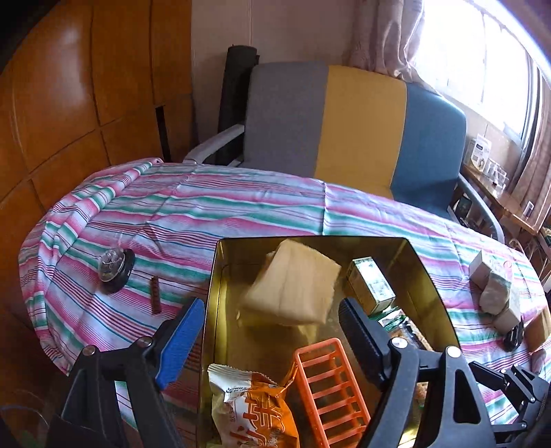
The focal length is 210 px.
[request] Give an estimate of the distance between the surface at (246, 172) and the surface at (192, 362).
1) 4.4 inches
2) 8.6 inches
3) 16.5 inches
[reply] 3)
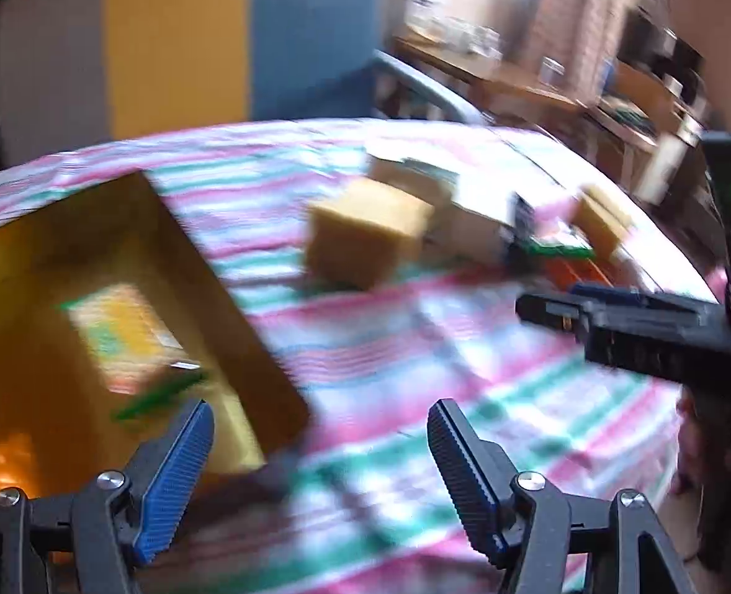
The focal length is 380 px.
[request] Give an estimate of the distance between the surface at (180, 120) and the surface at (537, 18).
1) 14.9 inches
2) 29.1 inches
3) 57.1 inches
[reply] 3)
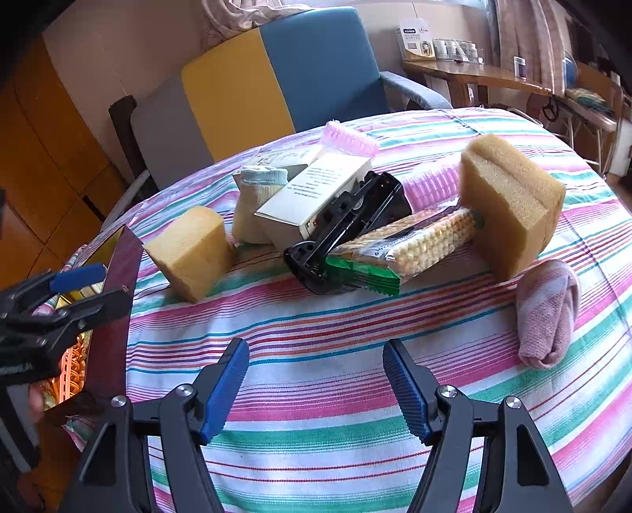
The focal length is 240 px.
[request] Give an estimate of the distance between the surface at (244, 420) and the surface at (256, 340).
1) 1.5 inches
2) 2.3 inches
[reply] 2)
